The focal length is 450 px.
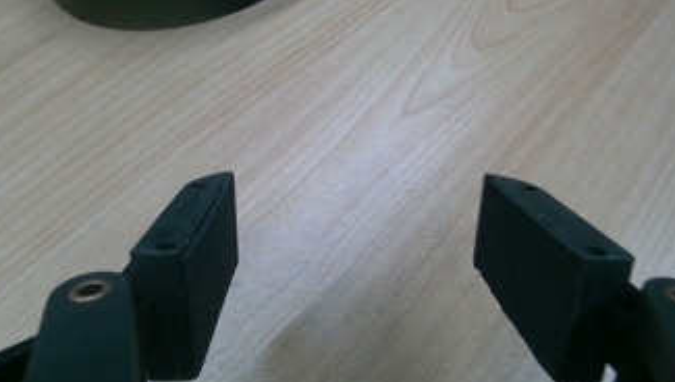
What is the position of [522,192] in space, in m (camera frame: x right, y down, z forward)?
(0.036, 0.000, 0.089)

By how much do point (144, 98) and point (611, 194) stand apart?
16.9 centimetres

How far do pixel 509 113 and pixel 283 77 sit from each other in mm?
86

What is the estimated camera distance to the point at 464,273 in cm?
13.0

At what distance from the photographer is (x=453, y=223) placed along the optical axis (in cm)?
13.9

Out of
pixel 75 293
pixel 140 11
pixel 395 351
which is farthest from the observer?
pixel 140 11

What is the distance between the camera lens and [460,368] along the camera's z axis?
0.116 meters

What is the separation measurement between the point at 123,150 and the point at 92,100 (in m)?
0.034

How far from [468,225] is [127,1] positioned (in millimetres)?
166

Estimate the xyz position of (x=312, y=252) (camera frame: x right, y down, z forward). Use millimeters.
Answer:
(-8, 18, 136)

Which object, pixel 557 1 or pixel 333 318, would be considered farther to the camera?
pixel 557 1

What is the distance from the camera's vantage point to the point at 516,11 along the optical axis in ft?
0.636

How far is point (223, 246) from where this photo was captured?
0.091 meters

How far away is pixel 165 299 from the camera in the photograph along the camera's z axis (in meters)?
0.070

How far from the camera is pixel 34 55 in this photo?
0.194 metres

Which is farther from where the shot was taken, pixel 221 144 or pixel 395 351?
pixel 221 144

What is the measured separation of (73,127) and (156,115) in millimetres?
33

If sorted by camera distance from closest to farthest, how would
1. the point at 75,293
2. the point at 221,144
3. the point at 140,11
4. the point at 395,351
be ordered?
1. the point at 75,293
2. the point at 395,351
3. the point at 221,144
4. the point at 140,11

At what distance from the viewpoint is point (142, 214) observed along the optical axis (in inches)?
5.71

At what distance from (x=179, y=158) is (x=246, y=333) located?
0.225 ft

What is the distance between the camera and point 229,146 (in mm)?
159

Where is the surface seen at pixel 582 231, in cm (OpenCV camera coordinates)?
(3.9, 0.6, 7.5)
